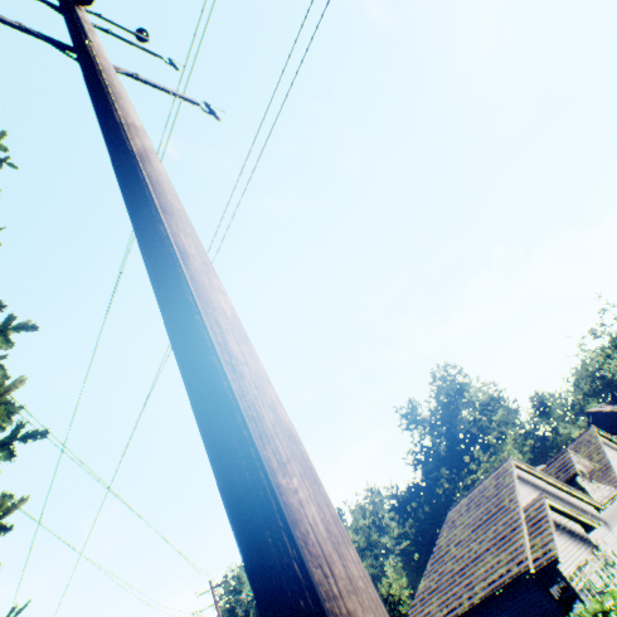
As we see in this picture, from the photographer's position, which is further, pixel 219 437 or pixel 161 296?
pixel 161 296

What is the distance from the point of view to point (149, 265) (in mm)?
1391

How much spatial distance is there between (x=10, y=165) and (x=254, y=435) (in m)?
7.33

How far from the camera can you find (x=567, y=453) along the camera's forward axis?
26.5m

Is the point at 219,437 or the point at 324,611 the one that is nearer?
the point at 324,611

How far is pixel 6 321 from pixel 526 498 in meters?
24.9

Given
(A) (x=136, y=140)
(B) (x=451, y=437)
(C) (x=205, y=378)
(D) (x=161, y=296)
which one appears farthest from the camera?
(B) (x=451, y=437)

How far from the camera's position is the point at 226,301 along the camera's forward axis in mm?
1252

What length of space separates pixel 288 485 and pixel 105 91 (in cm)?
250

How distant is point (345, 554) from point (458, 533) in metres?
26.6

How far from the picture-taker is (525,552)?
17.1 metres

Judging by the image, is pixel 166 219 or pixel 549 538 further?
pixel 549 538

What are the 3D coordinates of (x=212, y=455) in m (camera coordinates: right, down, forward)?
(-0.22, 0.34, 0.94)

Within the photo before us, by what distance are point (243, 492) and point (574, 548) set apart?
77.0 feet

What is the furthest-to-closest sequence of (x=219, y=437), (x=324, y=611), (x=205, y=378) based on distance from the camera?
(x=205, y=378)
(x=219, y=437)
(x=324, y=611)

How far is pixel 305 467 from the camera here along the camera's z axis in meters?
0.89

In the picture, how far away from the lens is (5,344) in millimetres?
3046

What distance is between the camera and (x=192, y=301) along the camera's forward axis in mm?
1200

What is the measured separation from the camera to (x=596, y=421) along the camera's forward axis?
4955 cm

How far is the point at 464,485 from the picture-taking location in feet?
216

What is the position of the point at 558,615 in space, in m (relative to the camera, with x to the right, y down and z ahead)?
(10.19, 12.49, 15.89)

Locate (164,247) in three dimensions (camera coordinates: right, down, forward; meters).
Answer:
(-0.48, -0.20, 1.38)

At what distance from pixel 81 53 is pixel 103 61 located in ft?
1.07
